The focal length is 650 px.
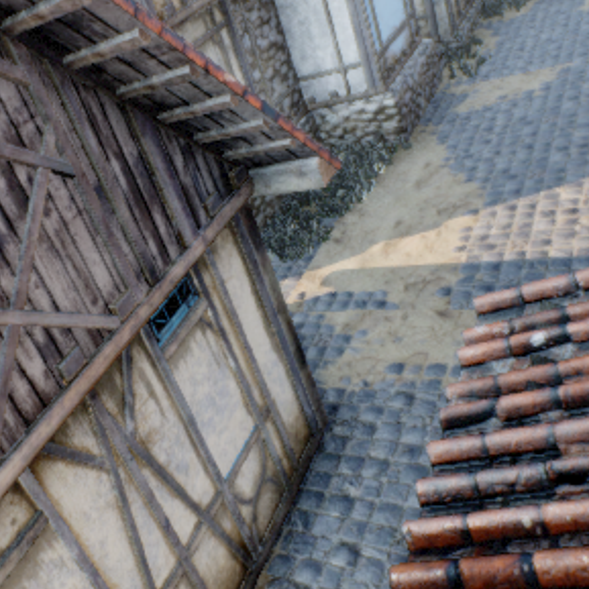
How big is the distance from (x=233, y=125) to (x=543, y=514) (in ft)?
11.0

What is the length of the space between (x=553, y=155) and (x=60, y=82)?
30.1 feet

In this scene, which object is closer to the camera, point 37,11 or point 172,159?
point 37,11

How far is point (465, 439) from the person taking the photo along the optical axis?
2544 millimetres

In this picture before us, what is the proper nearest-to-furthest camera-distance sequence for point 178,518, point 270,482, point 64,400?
1. point 64,400
2. point 178,518
3. point 270,482

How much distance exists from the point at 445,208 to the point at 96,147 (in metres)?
7.68

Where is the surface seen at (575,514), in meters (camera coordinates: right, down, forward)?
(0.76, 0.62, 2.07)

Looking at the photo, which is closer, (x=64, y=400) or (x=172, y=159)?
(x=64, y=400)

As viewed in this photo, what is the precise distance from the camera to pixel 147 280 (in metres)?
4.33

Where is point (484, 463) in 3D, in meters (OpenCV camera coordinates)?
(0.63, 0.59, 2.48)

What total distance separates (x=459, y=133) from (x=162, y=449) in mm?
9947

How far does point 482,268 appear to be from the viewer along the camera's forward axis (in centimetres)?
914

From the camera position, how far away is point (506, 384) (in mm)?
2767

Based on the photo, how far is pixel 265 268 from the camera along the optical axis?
6.30 meters

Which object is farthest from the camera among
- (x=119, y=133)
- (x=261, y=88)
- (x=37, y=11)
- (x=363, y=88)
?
(x=363, y=88)

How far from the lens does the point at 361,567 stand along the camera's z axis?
585cm

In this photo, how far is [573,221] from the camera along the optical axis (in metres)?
9.48

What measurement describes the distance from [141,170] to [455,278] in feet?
18.7

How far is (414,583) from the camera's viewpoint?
2.16 meters

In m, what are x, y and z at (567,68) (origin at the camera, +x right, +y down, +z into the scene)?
(5.02, -4.35, 14.01)

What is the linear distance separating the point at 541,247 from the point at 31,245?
23.9 ft

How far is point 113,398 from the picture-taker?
436 centimetres

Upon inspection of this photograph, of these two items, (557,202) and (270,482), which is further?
(557,202)
